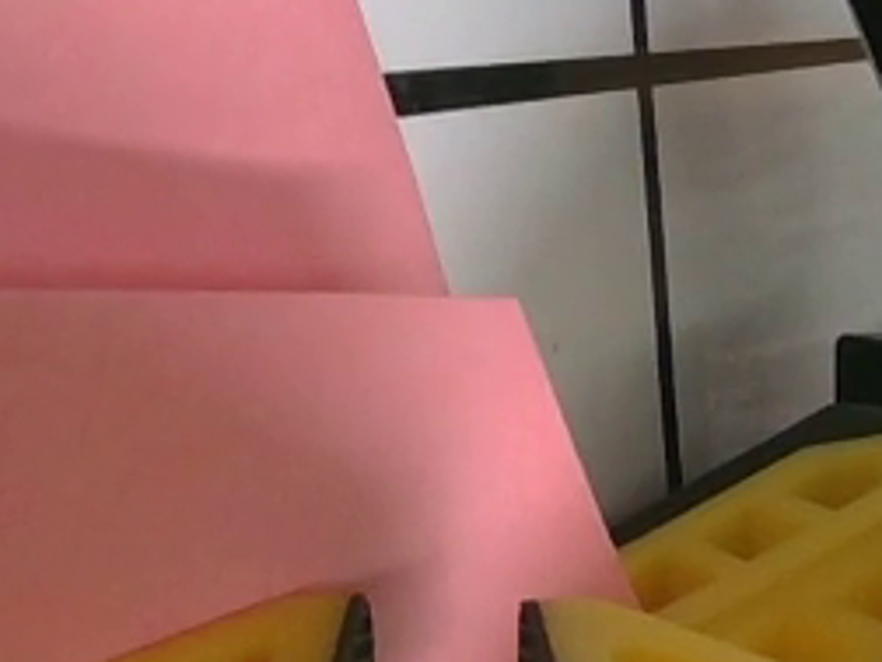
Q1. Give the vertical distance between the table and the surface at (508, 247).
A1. It's 0 centimeters up.

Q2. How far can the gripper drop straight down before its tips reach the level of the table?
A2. I'd estimate 2 centimeters.

